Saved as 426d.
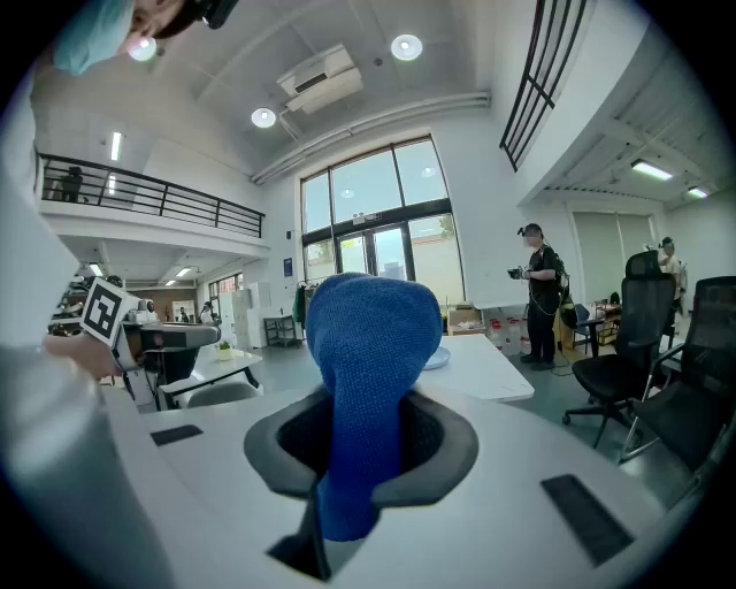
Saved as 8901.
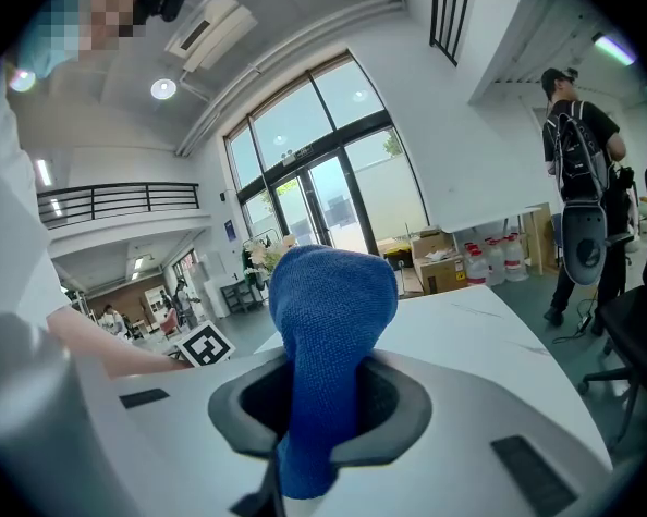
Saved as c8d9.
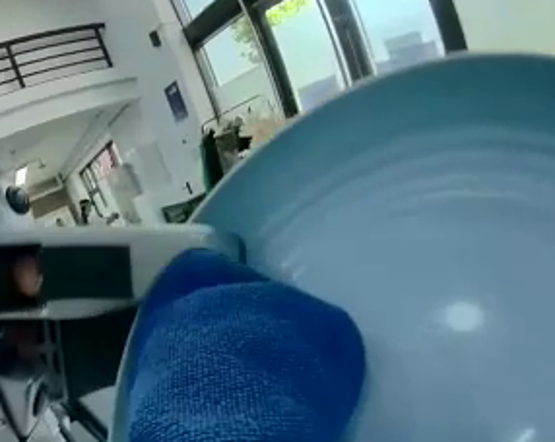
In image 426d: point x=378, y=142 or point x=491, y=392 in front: point x=491, y=392
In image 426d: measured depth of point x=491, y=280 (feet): 8.2
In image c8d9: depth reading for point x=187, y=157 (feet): 12.5
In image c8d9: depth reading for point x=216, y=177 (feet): 10.6
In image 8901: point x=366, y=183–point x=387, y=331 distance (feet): 8.5
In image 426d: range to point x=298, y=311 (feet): 11.7
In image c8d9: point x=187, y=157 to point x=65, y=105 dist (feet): 5.8
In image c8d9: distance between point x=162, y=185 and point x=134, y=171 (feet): 1.6
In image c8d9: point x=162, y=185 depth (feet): 13.6
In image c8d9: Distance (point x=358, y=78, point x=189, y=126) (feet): 6.5
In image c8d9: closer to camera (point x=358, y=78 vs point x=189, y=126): point x=358, y=78
